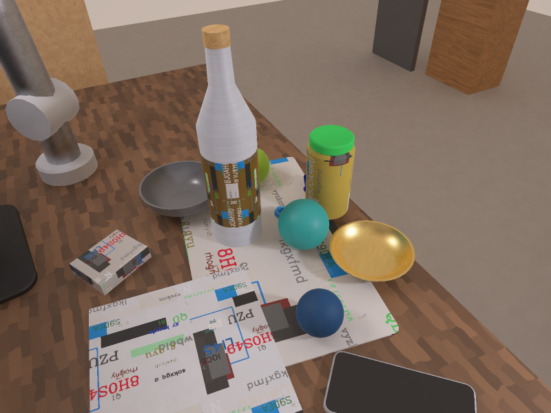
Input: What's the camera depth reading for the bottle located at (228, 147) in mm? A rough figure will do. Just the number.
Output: 499
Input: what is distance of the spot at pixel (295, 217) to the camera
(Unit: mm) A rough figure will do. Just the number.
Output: 559
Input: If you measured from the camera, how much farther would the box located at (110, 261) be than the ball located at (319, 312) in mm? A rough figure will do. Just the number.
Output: 107
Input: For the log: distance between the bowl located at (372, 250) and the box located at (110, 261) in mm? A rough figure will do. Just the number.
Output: 369
